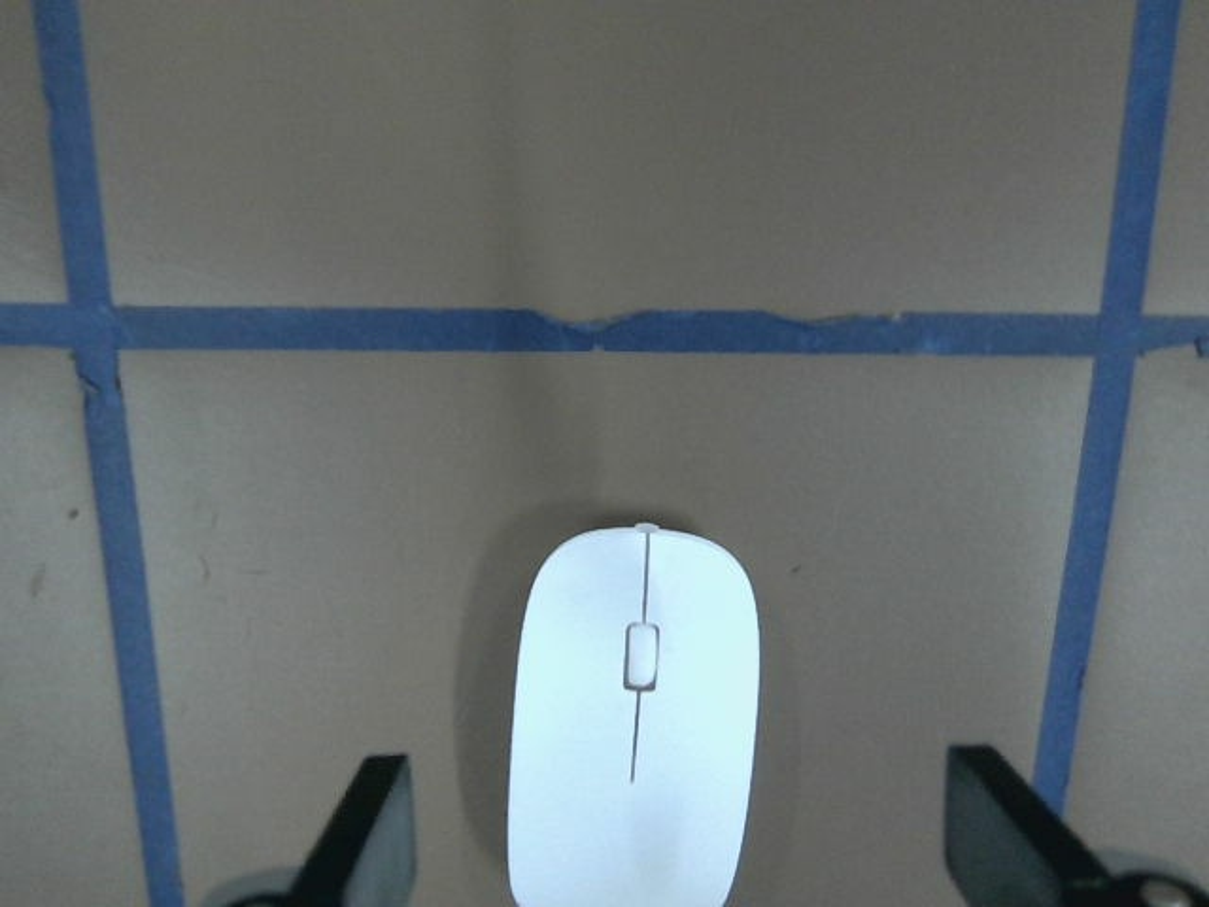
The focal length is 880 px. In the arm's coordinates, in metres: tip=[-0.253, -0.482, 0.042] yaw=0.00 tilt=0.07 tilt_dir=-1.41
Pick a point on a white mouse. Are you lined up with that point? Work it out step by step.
White mouse: pixel (639, 633)
Going straight down, the gripper lands at: (659, 678)
Gap right in the picture ≈ -0.004 m
Gap up in the picture ≈ 0.011 m
Picture right, in the arm's axes = (cos(yaw), sin(yaw)) = (cos(0.00), sin(0.00)) = (1.000, 0.000)
Picture up, in the arm's axes = (-sin(yaw), cos(yaw)) = (0.000, 1.000)
Move = gap right × picture right + gap up × picture up = -0.004 × (1.000, 0.000) + 0.011 × (0.000, 1.000) = (-0.004, 0.011) m
Target = tip + move = (-0.253, -0.482) + (-0.004, 0.011) = (-0.257, -0.471) m
Distance to move = √((-0.004)² + 0.011²) = 0.012 m
Lined up (within 0.02 m)? 0.012 < 0.02, so yes
